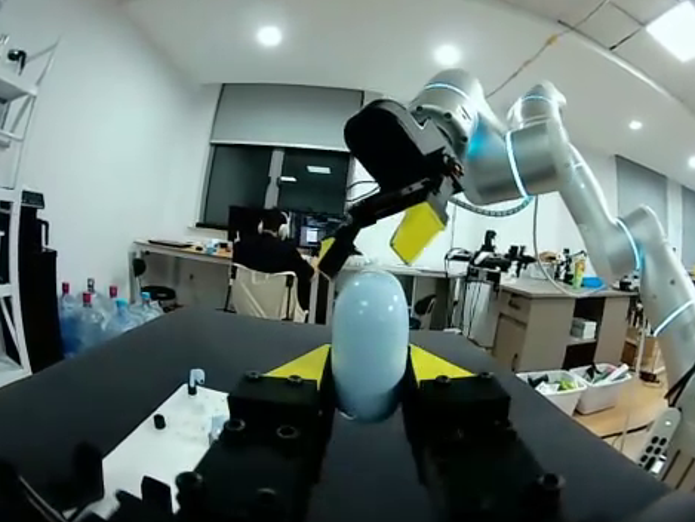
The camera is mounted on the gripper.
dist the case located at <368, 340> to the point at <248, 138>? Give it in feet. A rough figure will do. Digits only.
11
